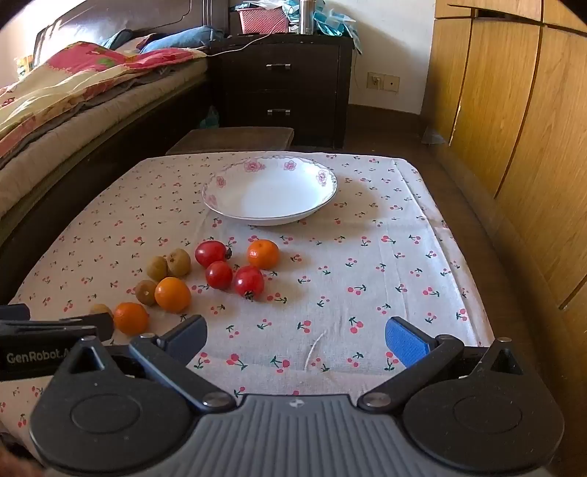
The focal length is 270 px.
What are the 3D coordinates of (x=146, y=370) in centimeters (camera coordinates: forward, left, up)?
(7.1, 4.7, -3.6)

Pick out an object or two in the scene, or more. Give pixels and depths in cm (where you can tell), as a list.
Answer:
- table (422, 228): 33.4 cm
- empty white bowl (228, 211)

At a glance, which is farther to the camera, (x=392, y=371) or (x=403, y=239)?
(x=403, y=239)

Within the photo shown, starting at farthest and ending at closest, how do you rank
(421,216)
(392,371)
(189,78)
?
(189,78) > (421,216) > (392,371)

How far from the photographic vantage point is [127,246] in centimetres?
31.6

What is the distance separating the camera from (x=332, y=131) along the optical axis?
3.478 feet

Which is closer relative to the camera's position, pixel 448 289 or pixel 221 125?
pixel 448 289

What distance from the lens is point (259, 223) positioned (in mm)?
313

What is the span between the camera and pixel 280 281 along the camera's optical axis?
28.1cm

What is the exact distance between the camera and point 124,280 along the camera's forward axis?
27.3 cm

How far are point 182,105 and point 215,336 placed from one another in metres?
0.833

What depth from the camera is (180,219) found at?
1.178 ft

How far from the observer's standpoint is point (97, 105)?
1.346ft

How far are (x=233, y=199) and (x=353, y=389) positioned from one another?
297 mm

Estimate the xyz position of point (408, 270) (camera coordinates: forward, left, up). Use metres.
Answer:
(0.288, -0.125, -0.017)

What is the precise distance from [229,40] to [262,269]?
1.008 meters

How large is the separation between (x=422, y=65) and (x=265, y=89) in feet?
2.846

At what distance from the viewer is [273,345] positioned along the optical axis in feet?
0.744
